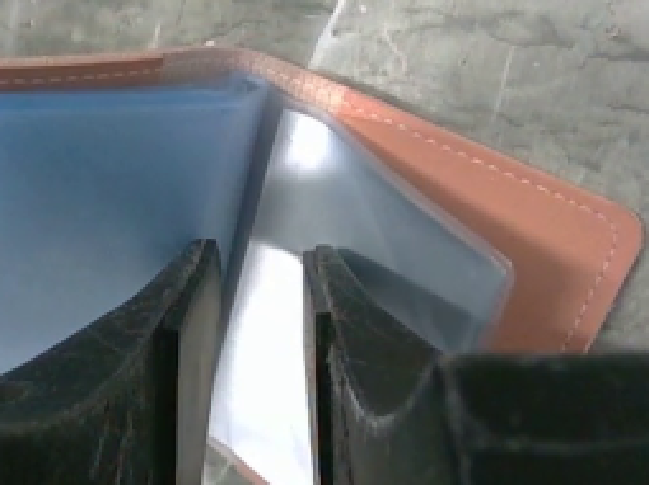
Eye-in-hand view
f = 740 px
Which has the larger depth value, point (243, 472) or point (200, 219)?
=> point (243, 472)
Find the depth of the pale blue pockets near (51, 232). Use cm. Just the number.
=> 12.5
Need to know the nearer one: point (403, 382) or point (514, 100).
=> point (403, 382)
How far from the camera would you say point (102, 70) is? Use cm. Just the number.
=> 12.5
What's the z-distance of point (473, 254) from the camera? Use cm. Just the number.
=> 13.9
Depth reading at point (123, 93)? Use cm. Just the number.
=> 12.6
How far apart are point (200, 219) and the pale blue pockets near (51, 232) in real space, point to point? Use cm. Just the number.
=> 3.2
